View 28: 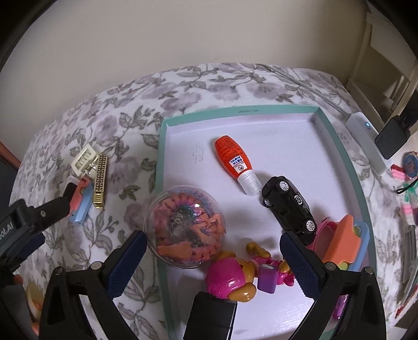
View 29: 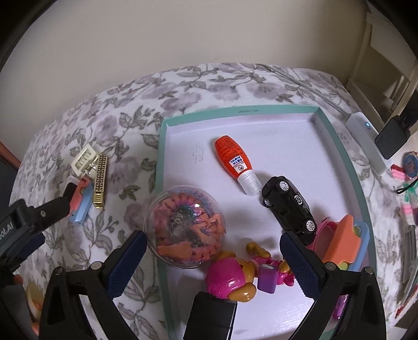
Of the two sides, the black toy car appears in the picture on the right.
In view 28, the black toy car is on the right.
